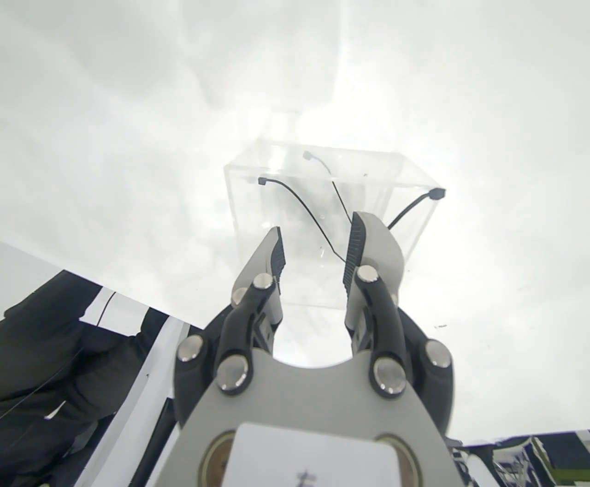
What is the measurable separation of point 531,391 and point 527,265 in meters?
0.293

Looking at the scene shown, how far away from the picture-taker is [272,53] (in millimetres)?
99

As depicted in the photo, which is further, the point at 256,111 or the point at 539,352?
the point at 539,352

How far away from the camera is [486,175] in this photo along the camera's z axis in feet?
0.413

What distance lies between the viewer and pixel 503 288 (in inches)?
7.10

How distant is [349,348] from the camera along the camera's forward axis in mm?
262

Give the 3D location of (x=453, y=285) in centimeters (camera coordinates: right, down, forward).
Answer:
(12.6, 5.2, 18.3)

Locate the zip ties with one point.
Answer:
[264, 181]

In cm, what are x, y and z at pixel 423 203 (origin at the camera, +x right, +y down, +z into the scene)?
(7.5, -1.7, 13.9)

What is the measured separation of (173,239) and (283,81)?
14.6 cm

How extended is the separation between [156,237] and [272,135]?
131mm

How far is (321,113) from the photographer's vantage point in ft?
0.366

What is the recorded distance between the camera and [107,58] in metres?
0.103

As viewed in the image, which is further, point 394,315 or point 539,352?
point 539,352

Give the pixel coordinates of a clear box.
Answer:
[250, 217]

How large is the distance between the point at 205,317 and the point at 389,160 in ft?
0.821

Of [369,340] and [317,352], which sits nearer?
[369,340]

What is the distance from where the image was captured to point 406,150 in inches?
4.72

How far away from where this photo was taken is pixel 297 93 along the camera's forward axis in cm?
10.7
